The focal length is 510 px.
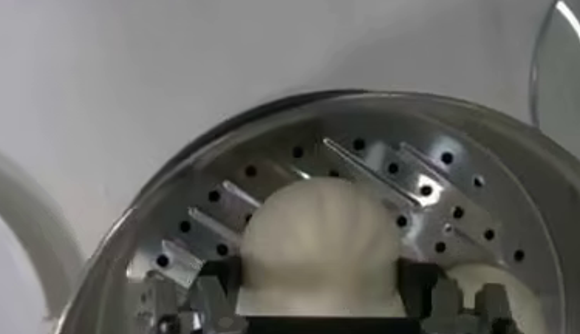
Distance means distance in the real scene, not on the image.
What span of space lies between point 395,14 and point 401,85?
6.2 cm

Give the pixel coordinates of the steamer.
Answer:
[112, 303]

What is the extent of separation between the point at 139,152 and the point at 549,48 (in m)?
0.377

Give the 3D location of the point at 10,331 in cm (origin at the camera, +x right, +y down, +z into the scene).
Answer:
(-22.0, 12.9, 40.7)

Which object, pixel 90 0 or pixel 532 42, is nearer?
pixel 90 0

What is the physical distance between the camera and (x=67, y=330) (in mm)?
224

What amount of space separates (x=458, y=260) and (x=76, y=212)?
0.296m

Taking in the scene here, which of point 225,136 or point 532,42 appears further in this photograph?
point 532,42

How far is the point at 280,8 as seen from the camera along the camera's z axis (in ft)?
1.398

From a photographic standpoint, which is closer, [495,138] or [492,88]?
[495,138]

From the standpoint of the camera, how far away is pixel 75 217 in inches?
16.46

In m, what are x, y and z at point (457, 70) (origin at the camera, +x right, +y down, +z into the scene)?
(0.150, -0.087, 0.455)

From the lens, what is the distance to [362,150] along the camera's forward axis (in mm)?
290

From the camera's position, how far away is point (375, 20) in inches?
17.30

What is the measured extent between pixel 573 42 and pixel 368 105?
0.342 meters

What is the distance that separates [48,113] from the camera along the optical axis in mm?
406

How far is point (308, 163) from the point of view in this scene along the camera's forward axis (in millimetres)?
286

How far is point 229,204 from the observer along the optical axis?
282 millimetres
